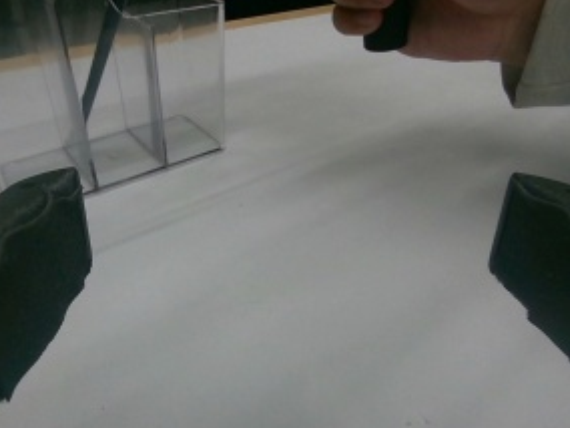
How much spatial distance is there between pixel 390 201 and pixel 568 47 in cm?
11.7

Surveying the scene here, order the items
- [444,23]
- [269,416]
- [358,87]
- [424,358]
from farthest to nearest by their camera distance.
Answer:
[358,87] > [444,23] > [424,358] > [269,416]

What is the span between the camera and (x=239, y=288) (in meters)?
0.186

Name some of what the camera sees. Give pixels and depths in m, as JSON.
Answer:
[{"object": "holder", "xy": [85, 87], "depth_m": 0.200}]

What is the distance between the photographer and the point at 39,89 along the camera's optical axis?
0.189 meters

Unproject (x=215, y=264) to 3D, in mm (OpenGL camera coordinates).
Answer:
(-32, -23, -196)

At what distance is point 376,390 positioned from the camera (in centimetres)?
15.3

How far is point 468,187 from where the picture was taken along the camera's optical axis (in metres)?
0.259

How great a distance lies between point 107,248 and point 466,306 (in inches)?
6.32

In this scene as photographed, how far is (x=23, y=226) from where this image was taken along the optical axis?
68 millimetres

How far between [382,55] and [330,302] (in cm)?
33.5

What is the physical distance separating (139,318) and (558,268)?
0.143m

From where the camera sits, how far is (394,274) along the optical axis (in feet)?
0.654

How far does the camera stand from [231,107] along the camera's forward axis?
1.074 ft

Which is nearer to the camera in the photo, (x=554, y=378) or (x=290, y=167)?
(x=554, y=378)

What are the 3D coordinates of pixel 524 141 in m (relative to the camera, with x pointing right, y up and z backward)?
(0.166, 0.050, -0.312)

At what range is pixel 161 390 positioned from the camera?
0.480ft

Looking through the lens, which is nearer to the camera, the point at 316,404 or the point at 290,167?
the point at 316,404
